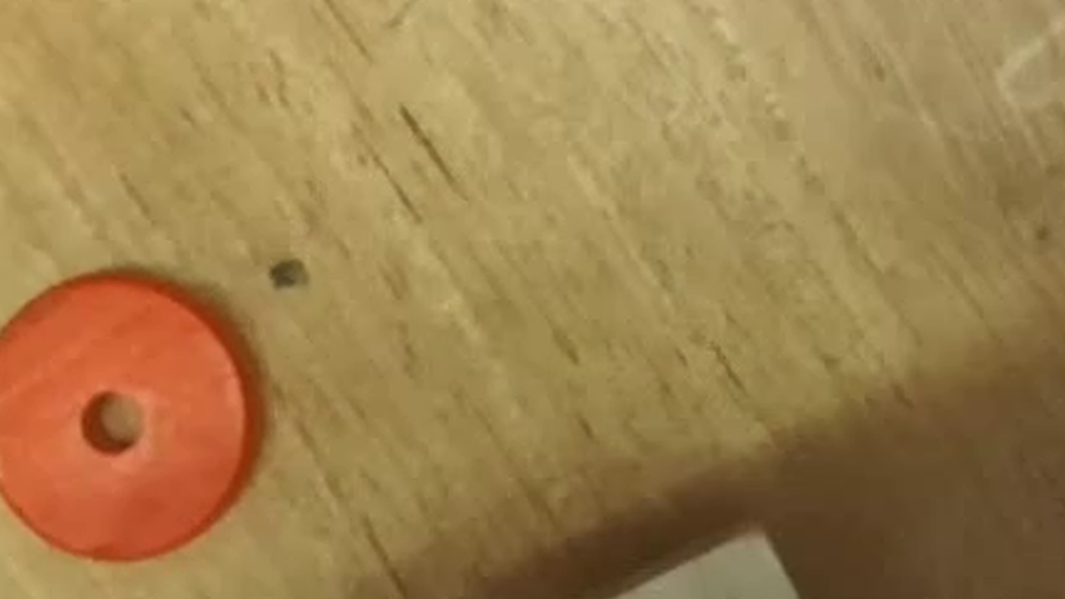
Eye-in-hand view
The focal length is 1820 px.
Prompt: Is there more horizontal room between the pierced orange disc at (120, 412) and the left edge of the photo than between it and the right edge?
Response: No.

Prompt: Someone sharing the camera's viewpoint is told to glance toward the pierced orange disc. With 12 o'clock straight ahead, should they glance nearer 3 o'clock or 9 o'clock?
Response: 9 o'clock.

